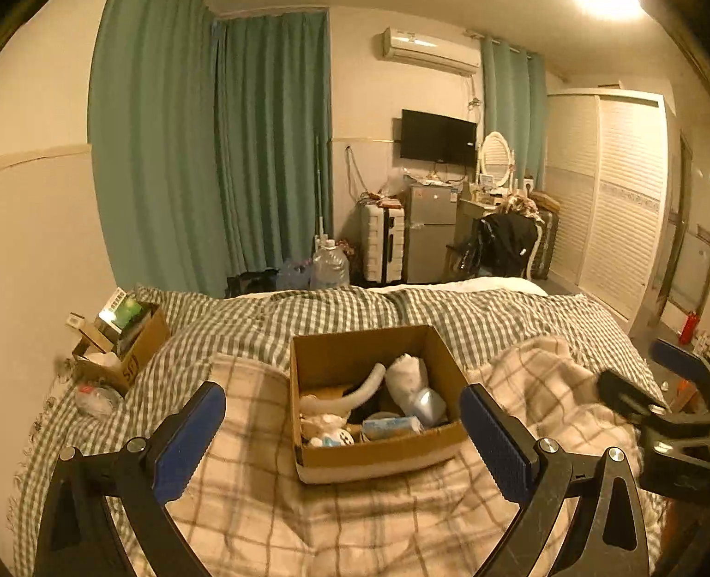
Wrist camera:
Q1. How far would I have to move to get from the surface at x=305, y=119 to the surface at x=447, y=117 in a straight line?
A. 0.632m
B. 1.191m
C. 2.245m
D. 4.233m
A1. B

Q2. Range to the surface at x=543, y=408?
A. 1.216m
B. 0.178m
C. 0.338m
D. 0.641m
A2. C

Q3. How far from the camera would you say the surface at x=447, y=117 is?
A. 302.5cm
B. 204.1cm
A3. B

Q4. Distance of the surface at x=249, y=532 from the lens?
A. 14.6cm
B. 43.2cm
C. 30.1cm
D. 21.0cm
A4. D

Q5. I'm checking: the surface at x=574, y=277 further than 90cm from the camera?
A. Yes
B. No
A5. A

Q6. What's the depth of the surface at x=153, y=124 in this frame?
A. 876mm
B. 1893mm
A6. A

